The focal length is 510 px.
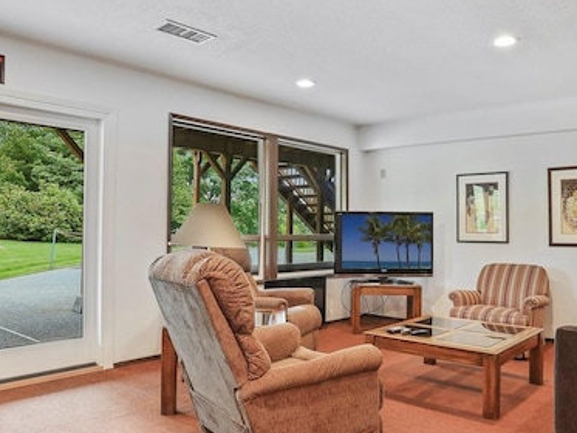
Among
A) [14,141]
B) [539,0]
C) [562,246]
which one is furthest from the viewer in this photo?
[562,246]

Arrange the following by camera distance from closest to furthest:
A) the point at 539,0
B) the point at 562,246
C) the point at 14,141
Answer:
the point at 539,0
the point at 14,141
the point at 562,246

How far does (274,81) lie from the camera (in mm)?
4717

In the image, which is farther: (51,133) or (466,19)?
(51,133)

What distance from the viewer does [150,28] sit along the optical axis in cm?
356

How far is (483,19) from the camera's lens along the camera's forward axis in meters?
3.25

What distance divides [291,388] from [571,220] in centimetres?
415

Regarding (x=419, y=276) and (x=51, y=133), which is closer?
(x=51, y=133)

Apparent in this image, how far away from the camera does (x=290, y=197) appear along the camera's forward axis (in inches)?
233

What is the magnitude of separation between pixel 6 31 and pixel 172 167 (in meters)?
1.61

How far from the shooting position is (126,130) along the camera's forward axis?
4362 millimetres

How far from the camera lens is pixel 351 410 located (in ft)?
7.51

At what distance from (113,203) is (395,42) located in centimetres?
252

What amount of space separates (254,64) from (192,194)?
1397 millimetres

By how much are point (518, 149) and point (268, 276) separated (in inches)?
119

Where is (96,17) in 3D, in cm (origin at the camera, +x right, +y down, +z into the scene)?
(-121, -127, 340)

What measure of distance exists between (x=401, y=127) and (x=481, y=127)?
101 cm

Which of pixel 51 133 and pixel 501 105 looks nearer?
pixel 51 133

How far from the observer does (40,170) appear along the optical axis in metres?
4.02

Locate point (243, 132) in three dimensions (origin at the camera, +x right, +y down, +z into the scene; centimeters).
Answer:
(-44, -85, 530)

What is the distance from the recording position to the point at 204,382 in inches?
92.7

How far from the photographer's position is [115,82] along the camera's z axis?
14.2ft

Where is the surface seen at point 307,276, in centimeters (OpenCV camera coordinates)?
(22, 68, 584)
